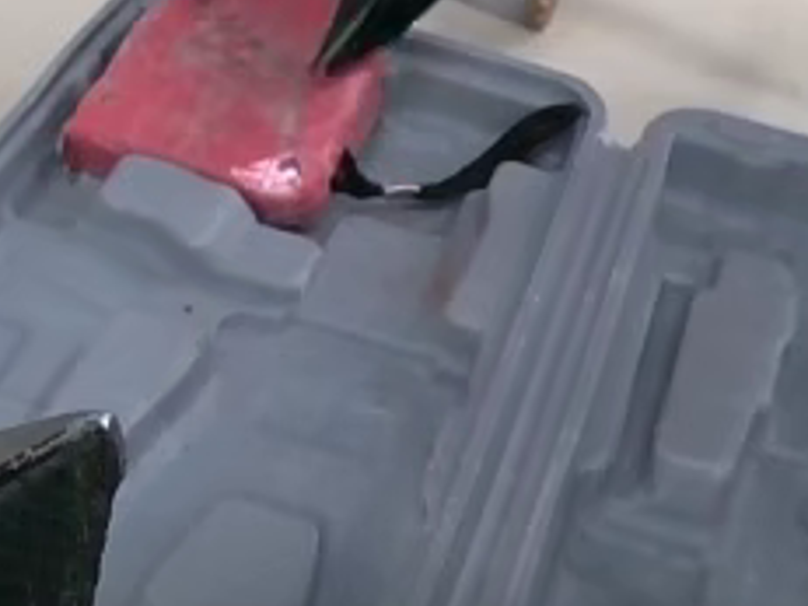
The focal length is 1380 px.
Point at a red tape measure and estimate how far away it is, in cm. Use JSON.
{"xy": [229, 96], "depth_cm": 30.4}
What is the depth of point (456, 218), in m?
0.304
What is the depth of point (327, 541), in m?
0.240
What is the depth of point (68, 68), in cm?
31.2
